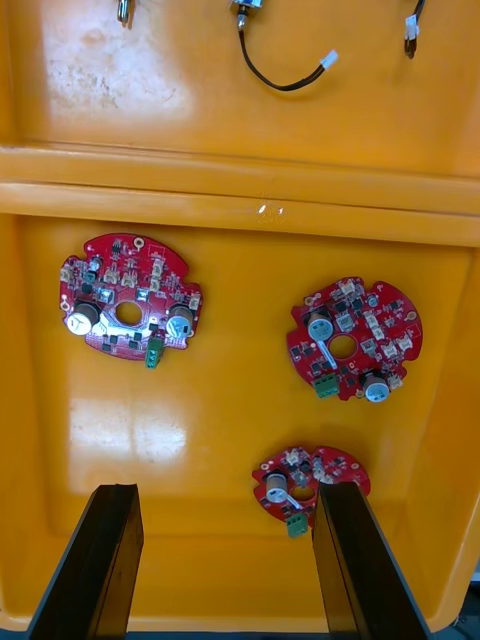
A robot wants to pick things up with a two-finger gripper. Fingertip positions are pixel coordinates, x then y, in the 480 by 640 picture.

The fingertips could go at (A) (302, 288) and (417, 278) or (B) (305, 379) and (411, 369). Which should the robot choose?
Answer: B

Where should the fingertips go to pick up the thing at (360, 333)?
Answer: [[310, 392], [426, 340]]

